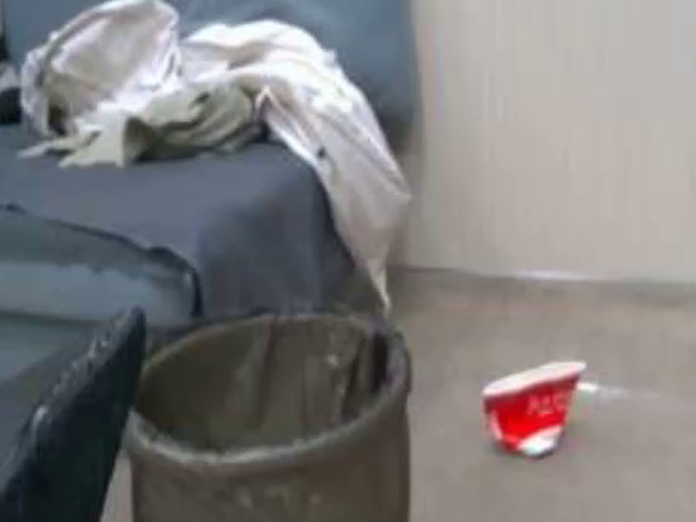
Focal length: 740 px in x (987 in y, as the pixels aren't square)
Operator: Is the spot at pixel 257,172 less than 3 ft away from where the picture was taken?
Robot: no
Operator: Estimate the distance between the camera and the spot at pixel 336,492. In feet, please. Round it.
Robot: 2
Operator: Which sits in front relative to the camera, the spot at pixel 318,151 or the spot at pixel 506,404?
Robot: spot at pixel 506,404
